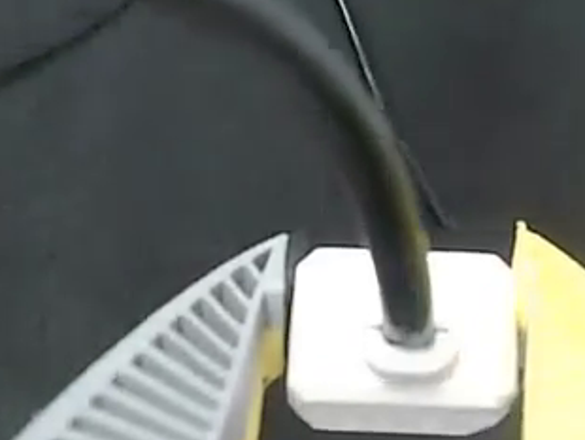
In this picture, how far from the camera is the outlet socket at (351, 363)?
roughly 11.4 cm
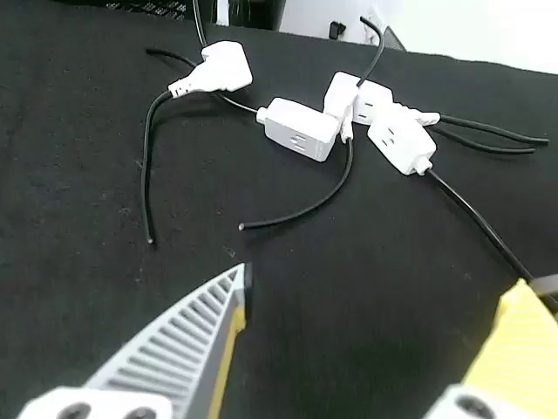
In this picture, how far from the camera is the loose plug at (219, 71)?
roughly 27.6 cm
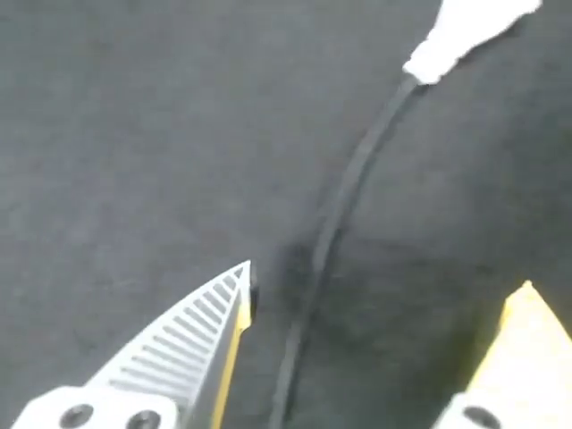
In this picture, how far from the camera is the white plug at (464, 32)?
roughly 12.3 cm
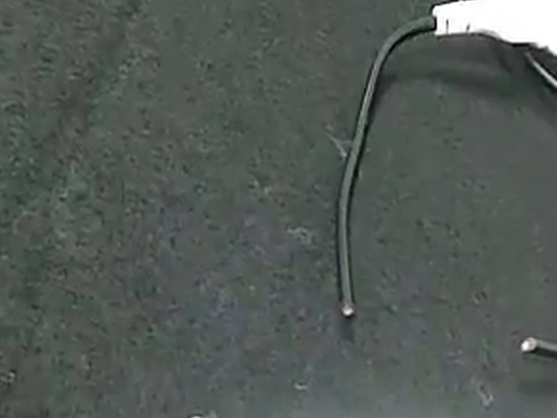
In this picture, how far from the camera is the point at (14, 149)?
roughly 22.5 cm
